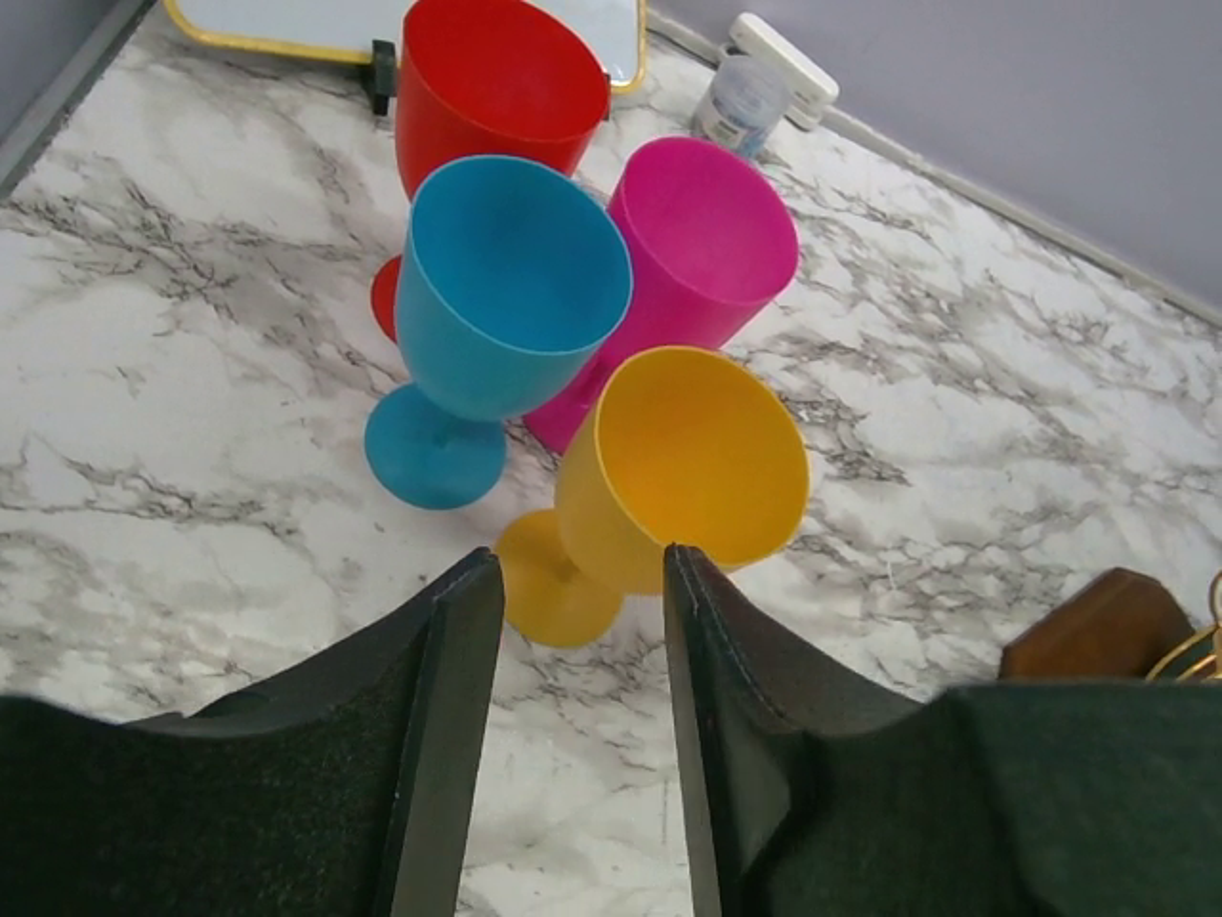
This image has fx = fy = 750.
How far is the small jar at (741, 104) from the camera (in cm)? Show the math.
Real size: about 5.7 cm
Edges: (708, 86), (777, 124)
Apparent size = sqrt((777 - 708)^2 + (124 - 86)^2) = 79 px
Distance from the camera = focal length * real size / apparent size = 750 * 5.7 / 79 = 54.1 cm
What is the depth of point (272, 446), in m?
0.367
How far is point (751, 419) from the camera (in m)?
0.288
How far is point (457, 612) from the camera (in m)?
0.106
